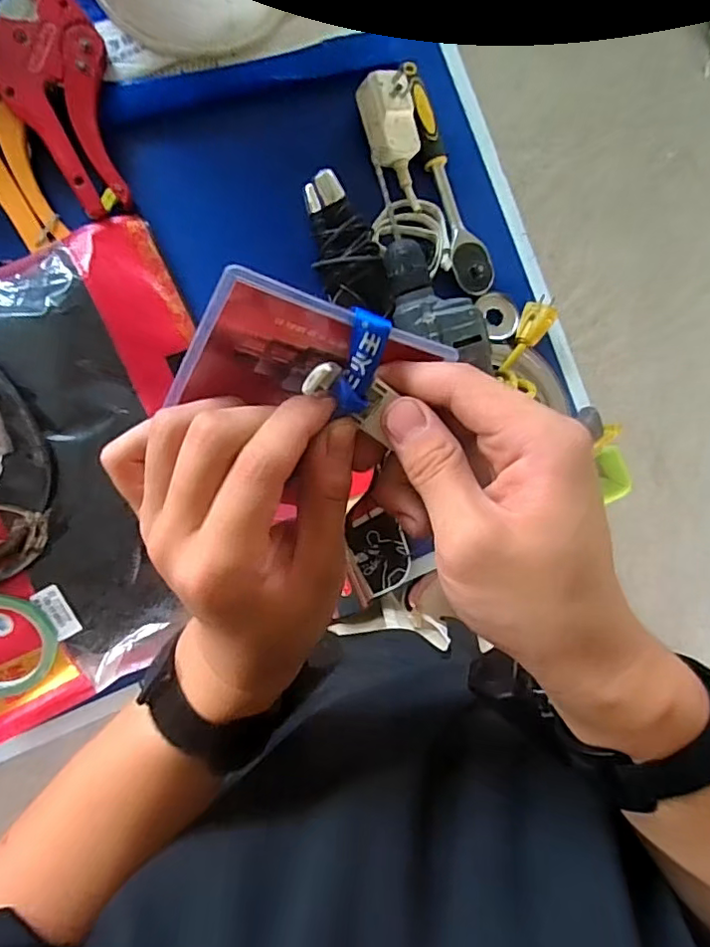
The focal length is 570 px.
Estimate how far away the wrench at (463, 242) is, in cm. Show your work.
Edge pixels: (401, 67), (488, 293)
Physical size parallel to the image plane ≈ 25.1 cm
Size in the image = √((488 - 401)² + (293 - 67)²) = 242 px
Distance = focal length · physical size / size in the image = 570 · 25.1 / 242 = 59.1 cm
